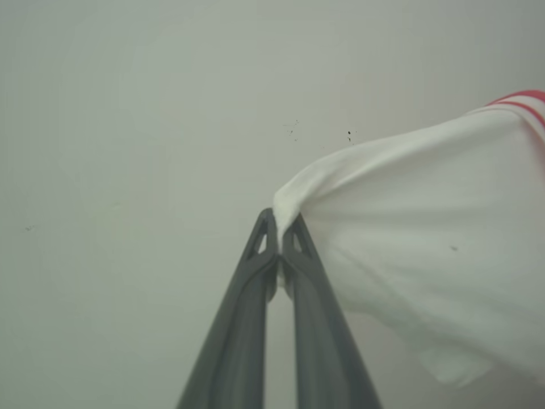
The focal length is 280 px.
the spot at pixel (168,44) distance from lens: 423 millimetres.
Euclidean distance the spot at pixel (168,44) to the spot at pixel (192,307): 410 millimetres.
the spot at pixel (43,142) distance from viewpoint: 427 millimetres.
depth to the spot at pixel (192,307): 447 millimetres.
